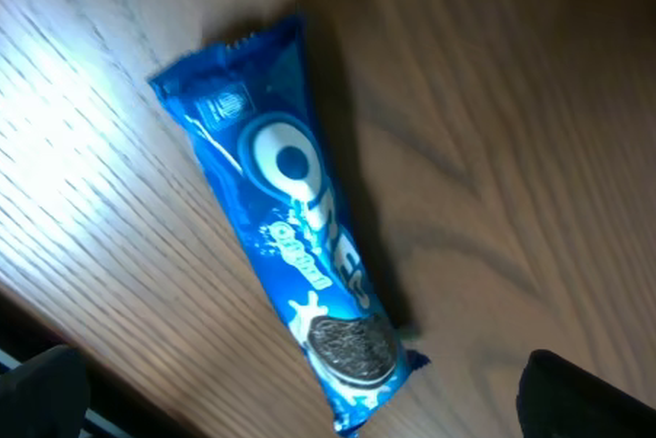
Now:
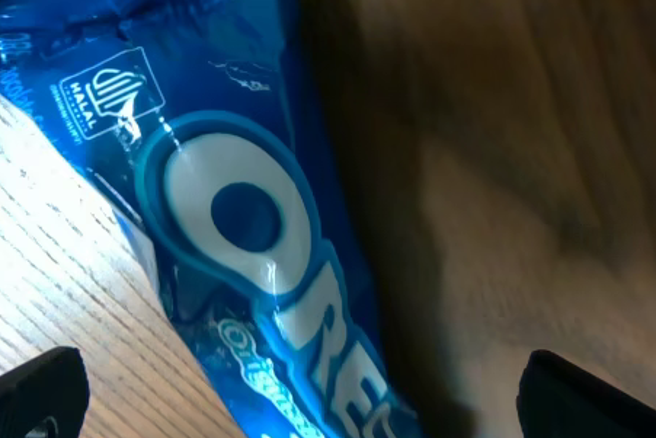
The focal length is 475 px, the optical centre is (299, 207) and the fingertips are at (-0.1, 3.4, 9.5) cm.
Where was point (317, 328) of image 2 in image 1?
[325, 221]
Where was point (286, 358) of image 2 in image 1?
[310, 237]
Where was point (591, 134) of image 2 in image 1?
[454, 118]
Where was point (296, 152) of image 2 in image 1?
[311, 129]
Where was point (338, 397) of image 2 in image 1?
[336, 261]
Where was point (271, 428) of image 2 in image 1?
[295, 292]
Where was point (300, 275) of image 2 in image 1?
[317, 191]
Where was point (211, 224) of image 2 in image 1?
[276, 168]
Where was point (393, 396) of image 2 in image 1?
[362, 267]
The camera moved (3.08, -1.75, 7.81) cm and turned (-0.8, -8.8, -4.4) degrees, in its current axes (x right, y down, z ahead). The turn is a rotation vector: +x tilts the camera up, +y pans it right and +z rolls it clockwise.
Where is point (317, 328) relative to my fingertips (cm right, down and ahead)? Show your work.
Match in image 1: (325, 221)
Lens distortion: small
Without the rotation = (325, 221) rotated by (0.8, 8.8, 4.4) degrees = (398, 219)
Shift in y = 219 - 328 = -109 px
Pixels from centre = 219 - 207 = 12 px
Depth = (focal length · move down - pixels from centre · move ahead) / shift = (475 · (-1.75) - 12 · 7.81) / (-109) = (-831.25 - 93.72) / (-109) = -924.97 / (-109) = 8.5 cm
Right of the camera = (x - centre x) · depth / focal length = (317 - 299) · 8.5 / 475 = 0.3 cm
Down from the camera = (y - centre y) · depth / focal length = (328 - 207) · 8.5 / 475 = 2.2 cm
From the fingertips = (right, down, depth) - fingertips = (0.3, 2.2, 8.5) - (-0.1, 3.4, 9.5) = (0.4, -1.2, -1.0) cm
If I closed now, would that point be between the fingertips? maybe
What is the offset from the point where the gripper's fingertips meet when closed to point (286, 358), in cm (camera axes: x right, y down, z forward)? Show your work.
Match in image 1: (310, 237)
Lens distortion: small
Without the rotation = (310, 237) rotated by (0.8, 8.8, 4.4) degrees = (382, 234)
Shift in y = 234 - 358 = -124 px
Pixels from centre = 234 - 207 = 27 px
Depth = (focal length · move down - pixels from centre · move ahead) / shift = (475 · (-1.75) - 27 · 7.81) / (-124) = (-831.25 - 210.87) / (-124) = -1042.12 / (-124) = 8.4 cm
Right of the camera = (x - centre x) · depth / focal length = (286 - 299) · 8.4 / 475 = -0.2 cm
Down from the camera = (y - centre y) · depth / focal length = (358 - 207) · 8.4 / 475 = 2.7 cm
From the fingertips = (right, down, depth) - fingertips = (-0.2, 2.7, 8.4) - (-0.1, 3.4, 9.5) = (-0.1, -0.7, -1.1) cm
If I closed now, would that point be between the fingertips? maybe
